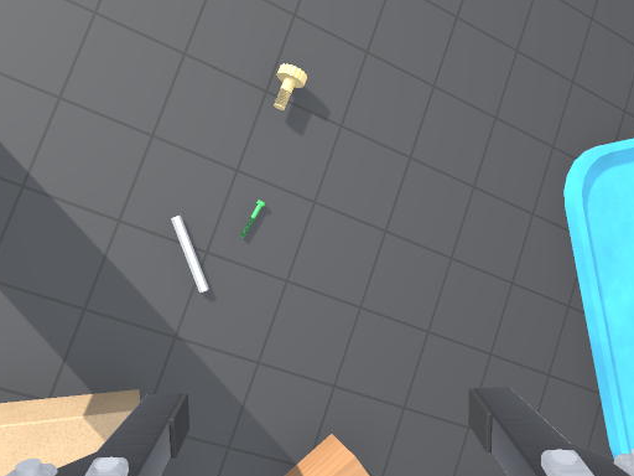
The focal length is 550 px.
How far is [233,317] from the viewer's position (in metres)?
0.35

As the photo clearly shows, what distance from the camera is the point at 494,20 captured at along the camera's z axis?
1.375ft

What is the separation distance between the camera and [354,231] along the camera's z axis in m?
0.38

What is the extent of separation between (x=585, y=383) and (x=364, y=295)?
0.678 ft

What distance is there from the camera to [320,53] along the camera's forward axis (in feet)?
1.23

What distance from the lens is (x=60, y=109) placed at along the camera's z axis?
0.32 metres

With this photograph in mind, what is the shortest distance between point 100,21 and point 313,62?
13.7 centimetres

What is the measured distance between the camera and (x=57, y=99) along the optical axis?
0.32m

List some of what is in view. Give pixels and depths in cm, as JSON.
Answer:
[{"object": "box", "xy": [32, 436], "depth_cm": 27.5}, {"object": "bolt", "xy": [253, 217], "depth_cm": 35.4}]

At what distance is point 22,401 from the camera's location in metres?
0.31

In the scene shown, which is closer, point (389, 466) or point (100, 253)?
point (100, 253)

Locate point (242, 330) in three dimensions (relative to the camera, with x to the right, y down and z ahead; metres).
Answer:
(-0.049, 0.060, 0.355)

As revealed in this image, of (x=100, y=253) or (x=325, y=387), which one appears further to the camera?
(x=325, y=387)

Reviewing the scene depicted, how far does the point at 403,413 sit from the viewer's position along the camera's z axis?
1.285ft

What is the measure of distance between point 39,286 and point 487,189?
12.41 inches

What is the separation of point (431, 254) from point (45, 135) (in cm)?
26.7

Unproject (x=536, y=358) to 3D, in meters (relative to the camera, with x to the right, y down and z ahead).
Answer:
(0.171, 0.094, 0.429)
